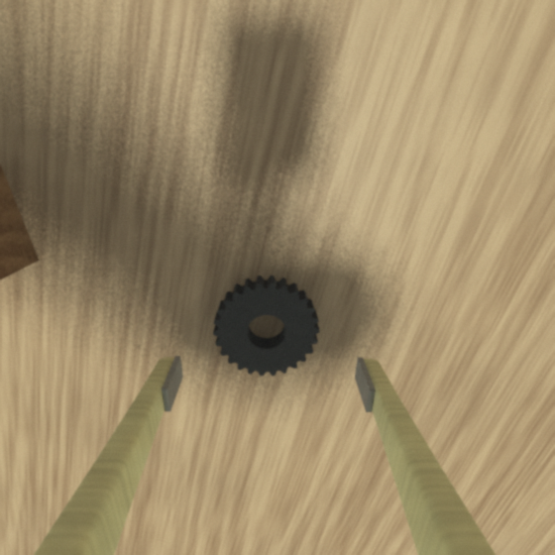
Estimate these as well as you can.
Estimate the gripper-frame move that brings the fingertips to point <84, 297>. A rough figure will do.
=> Left: 3 inches, up: 0 inches and forward: 1 inch.
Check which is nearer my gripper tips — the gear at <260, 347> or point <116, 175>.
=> The gear at <260, 347>.
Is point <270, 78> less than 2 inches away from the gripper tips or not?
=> No.
